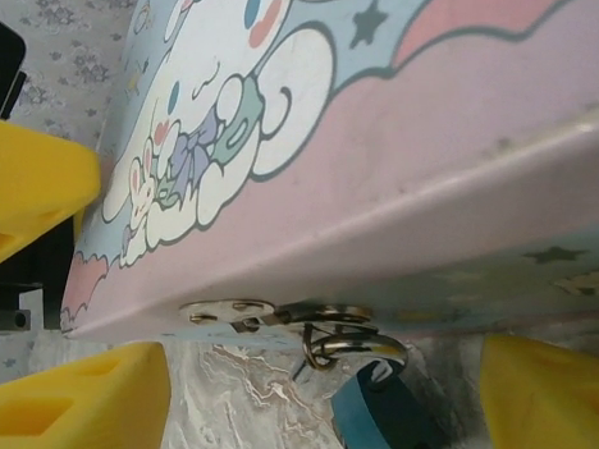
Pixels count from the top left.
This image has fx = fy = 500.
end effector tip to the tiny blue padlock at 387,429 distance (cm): 2.4
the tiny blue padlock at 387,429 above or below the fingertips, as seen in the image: below
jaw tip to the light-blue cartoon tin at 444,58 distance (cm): 6.8
